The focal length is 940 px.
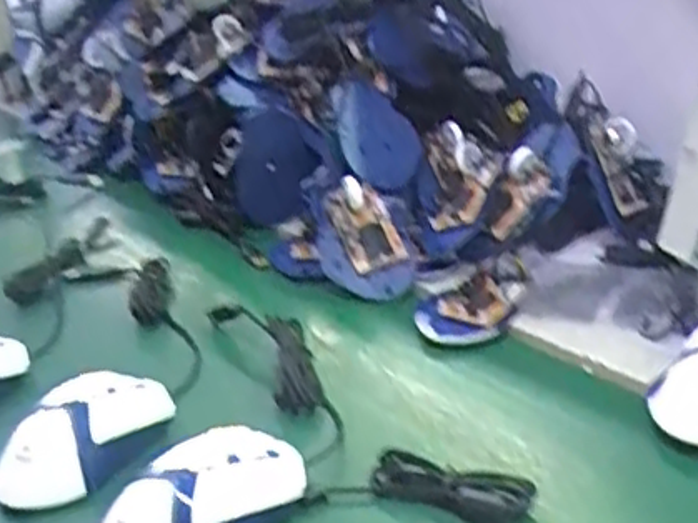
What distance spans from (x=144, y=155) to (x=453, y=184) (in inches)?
21.52

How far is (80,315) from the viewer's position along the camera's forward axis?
855 millimetres

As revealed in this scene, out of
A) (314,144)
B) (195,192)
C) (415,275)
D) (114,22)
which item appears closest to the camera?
(415,275)

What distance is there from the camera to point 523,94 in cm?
104.0

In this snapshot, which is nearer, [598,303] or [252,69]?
[598,303]

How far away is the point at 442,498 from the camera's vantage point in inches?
21.20

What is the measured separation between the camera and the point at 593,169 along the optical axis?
865 millimetres

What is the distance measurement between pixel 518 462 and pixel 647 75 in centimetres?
65.1

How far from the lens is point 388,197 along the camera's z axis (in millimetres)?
856

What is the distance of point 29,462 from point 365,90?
528mm

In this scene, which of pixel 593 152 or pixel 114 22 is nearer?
pixel 593 152

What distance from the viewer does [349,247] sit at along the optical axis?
823mm

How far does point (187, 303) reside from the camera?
2.909ft

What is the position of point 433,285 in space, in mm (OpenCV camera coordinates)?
(73, 21, 802)

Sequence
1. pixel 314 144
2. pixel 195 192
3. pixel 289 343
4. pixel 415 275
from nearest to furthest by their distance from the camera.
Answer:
1. pixel 289 343
2. pixel 415 275
3. pixel 314 144
4. pixel 195 192

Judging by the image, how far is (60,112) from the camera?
1.479 metres

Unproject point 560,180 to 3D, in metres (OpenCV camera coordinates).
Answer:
(0.195, -0.075, 0.857)

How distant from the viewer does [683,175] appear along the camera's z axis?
25.09 inches

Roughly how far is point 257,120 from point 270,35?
0.554 feet

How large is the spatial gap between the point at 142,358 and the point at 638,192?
1.573 feet

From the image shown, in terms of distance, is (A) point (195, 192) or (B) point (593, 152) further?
(A) point (195, 192)

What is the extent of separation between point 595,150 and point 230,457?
49.5cm

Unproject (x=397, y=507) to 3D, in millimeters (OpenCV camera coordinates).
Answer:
(29, 145, 551)
